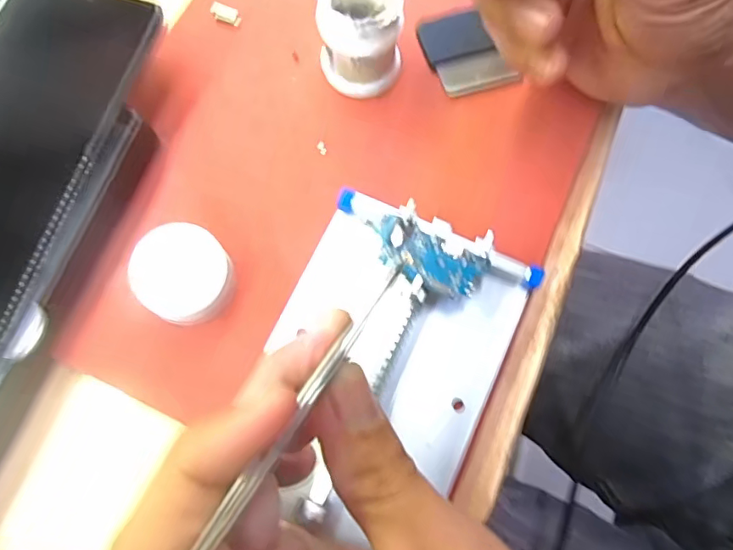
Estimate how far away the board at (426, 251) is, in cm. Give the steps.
Opposite edges: (376, 227), (480, 281)
Physical span: about 4.3 cm
Apparent span = sqrt((480 - 376)^2 + (281 - 227)^2) = 117 px
Focal length: about 530 px
Depth = focal length * physical span / apparent span = 530 * 4.3 / 117 = 19.5 cm
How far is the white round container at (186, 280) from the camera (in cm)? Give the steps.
Opposite edges: (127, 273), (233, 273)
Physical span: about 4.0 cm
Apparent span = 233 - 127 = 106 px
Depth = focal length * physical span / apparent span = 530 * 4.0 / 106 = 20.0 cm
